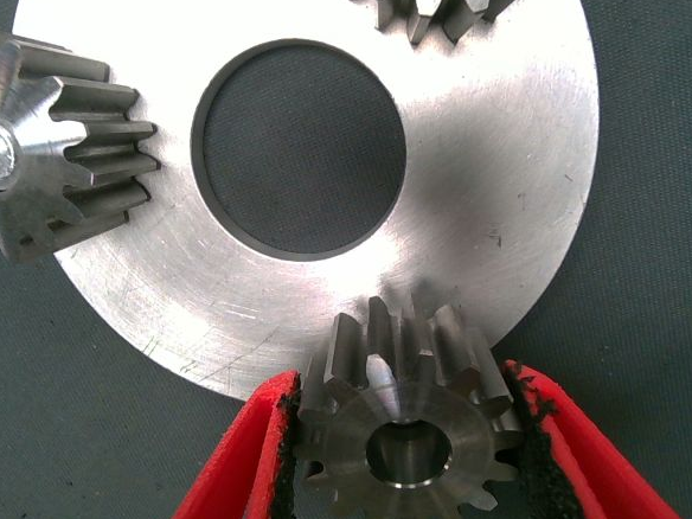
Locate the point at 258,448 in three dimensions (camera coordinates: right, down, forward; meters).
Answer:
(-0.016, 0.034, 0.082)

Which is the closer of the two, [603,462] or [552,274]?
[603,462]

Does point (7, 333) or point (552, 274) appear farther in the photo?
point (7, 333)

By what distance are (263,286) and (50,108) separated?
5.8 centimetres

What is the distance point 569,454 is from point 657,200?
0.07 metres

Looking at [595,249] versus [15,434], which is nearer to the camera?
[595,249]

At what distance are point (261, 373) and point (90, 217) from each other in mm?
58

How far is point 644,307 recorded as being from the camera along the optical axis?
117mm

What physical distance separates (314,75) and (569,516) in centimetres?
9.8

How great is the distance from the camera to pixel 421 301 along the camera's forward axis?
114mm

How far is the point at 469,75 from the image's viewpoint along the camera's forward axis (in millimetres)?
99

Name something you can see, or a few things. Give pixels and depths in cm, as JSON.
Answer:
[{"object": "smaller gear", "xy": [404, 440], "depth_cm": 8.7}]

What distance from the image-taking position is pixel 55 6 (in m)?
0.10

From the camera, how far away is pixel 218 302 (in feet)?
0.39

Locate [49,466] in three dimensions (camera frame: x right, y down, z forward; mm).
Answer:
(-94, 66, 146)

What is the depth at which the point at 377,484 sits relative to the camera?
82mm

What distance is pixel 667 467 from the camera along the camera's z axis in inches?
5.09

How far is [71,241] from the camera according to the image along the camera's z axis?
95mm
